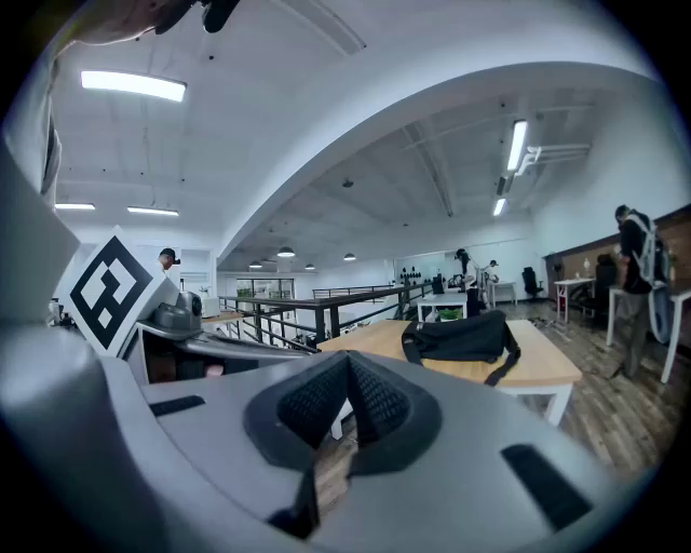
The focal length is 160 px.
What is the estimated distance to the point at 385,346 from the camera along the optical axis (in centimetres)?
84.1

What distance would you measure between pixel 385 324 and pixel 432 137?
254.4 cm

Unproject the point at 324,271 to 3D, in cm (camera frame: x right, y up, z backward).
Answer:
(-91.6, -0.1, -638.4)

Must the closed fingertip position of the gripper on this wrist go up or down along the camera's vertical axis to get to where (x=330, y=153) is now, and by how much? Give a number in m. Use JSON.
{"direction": "up", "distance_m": 0.999}

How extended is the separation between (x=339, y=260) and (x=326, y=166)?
5.209 meters

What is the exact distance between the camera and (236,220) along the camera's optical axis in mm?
2742

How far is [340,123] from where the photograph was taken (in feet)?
3.307

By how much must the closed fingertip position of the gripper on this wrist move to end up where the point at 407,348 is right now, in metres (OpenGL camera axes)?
(0.268, -0.282, -0.542)

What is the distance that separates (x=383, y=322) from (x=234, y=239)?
3.170m

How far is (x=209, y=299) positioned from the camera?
1.789 m

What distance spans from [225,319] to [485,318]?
2646mm

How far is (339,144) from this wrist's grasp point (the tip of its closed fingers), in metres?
1.386

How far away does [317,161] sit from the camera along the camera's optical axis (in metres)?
1.214

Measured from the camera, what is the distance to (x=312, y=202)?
459.8 centimetres

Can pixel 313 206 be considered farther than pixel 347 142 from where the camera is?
Yes

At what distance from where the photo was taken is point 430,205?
491.2 centimetres

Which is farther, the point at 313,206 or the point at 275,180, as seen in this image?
the point at 313,206

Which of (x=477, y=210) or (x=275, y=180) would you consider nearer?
(x=275, y=180)

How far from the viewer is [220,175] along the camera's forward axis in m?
2.314

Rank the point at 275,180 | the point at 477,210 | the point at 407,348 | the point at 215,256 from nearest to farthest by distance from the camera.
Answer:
the point at 407,348 → the point at 275,180 → the point at 215,256 → the point at 477,210

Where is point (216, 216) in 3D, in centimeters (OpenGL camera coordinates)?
(-348.0, 146.2, -351.5)

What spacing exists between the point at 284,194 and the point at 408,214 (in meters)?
5.070

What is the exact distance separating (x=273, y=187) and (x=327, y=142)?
891mm

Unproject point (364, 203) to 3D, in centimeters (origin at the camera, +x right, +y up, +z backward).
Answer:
(53.0, 214.7, -490.1)

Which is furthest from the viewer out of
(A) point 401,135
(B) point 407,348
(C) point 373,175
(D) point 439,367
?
(C) point 373,175

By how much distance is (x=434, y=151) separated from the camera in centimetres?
251.1

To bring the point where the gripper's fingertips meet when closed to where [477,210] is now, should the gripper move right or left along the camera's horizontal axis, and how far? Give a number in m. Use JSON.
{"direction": "right", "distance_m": 4.696}
